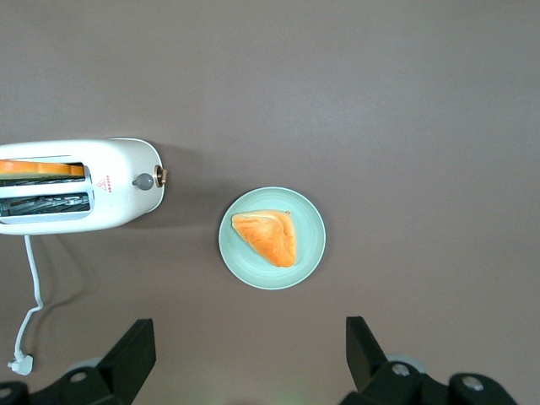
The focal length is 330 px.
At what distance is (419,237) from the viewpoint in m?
0.645

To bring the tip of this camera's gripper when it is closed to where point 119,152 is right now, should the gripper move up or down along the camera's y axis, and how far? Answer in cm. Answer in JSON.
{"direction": "up", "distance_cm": 12.5}

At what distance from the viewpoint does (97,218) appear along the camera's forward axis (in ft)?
1.484

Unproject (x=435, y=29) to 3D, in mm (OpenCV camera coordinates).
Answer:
(293, -314, 581)

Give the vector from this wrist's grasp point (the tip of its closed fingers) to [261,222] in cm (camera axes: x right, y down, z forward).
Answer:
(-1.1, -1.9, 43.6)

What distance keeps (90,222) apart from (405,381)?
1.536ft

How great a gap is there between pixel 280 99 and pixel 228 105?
0.096 meters

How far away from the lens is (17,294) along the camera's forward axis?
0.634 metres

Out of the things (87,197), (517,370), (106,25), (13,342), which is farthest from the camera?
(517,370)

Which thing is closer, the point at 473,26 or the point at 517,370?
the point at 473,26

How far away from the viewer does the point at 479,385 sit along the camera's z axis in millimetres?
86

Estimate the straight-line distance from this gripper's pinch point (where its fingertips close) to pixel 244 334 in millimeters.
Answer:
558

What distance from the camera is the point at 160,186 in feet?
1.850

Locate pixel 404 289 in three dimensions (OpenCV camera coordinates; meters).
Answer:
(0.268, 0.178, 0.662)

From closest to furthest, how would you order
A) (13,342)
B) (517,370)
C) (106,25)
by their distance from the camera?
(106,25)
(13,342)
(517,370)

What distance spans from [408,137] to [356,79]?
0.479ft

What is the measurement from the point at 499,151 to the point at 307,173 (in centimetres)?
37.5

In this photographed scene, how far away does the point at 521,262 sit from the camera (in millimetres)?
662

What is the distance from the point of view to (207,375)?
0.678 metres

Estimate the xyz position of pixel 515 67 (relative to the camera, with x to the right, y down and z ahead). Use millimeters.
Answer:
(449, -251, 597)

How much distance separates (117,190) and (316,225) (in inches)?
13.82

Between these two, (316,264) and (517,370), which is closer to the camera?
(316,264)

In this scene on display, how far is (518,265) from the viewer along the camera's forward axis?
662 mm

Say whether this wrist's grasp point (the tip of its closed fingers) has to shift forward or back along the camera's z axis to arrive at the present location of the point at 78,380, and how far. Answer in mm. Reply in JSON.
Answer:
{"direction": "back", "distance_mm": 63}

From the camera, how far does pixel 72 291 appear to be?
0.638m

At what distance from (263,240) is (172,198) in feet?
0.626
